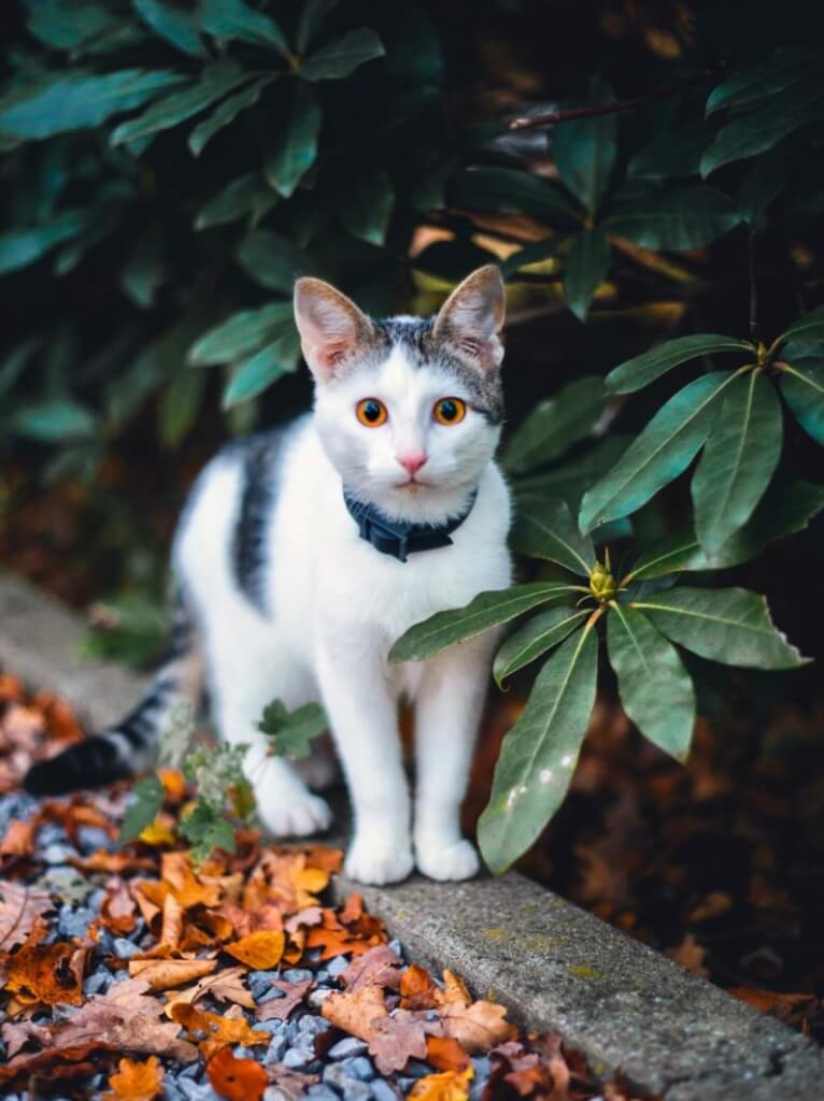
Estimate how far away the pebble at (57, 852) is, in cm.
84.6
